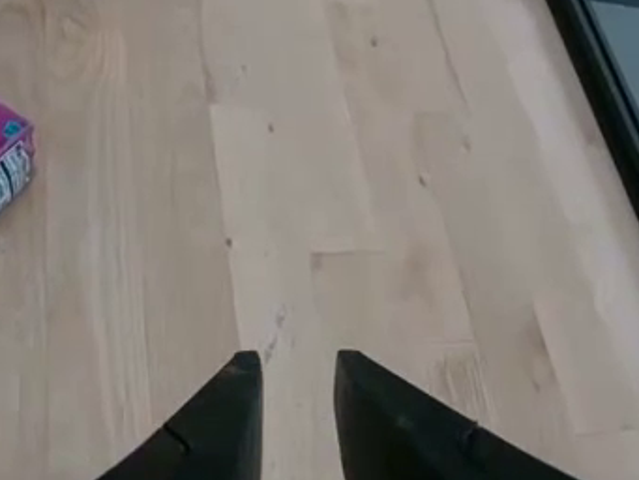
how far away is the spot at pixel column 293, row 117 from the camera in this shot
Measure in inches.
14.9 in
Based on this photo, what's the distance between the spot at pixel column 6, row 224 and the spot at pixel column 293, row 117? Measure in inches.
7.1 in
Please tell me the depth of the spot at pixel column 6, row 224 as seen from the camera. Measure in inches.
11.1 in
